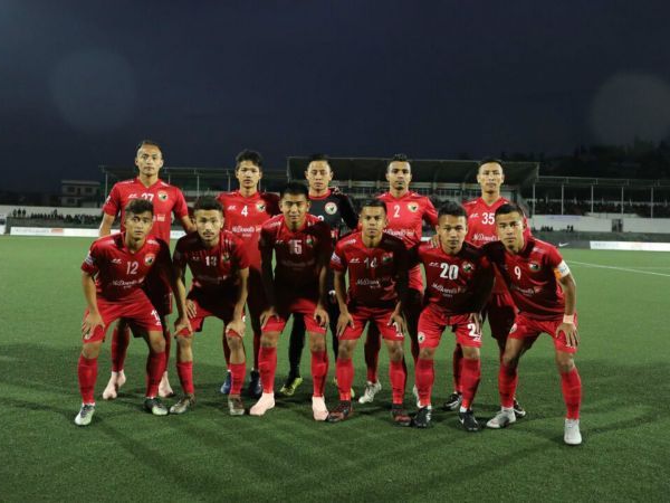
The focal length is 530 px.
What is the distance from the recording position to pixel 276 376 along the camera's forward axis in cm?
575

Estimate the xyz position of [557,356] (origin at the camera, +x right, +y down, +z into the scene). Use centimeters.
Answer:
(168, 79, 402)

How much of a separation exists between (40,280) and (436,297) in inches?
465

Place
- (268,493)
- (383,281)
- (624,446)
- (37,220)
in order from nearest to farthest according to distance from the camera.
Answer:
1. (268,493)
2. (624,446)
3. (383,281)
4. (37,220)

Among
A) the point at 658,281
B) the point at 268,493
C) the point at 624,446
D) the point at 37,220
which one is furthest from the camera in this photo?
the point at 37,220

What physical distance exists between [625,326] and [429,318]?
5.79 metres

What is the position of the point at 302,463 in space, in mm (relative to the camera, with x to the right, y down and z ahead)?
(-209, 1344, 3366)

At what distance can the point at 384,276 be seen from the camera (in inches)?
182

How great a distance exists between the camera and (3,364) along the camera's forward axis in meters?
5.61

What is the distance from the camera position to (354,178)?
42.2 m

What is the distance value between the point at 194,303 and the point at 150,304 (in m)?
0.38

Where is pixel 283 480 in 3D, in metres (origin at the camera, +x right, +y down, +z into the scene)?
(-0.30, 1.34, 3.10)

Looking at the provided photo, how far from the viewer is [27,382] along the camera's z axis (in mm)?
5038

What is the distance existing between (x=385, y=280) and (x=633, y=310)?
26.2 ft

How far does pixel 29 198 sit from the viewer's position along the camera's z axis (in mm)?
67920

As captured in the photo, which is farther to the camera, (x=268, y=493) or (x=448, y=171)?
(x=448, y=171)

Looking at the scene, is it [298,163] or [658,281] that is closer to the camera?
[658,281]

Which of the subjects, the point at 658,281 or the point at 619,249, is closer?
the point at 658,281

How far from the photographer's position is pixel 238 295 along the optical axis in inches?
187

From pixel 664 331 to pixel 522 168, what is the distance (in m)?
33.0

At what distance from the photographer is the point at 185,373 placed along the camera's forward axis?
15.1 ft

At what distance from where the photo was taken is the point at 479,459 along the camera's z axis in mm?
3506

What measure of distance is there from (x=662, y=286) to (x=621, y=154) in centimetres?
7542
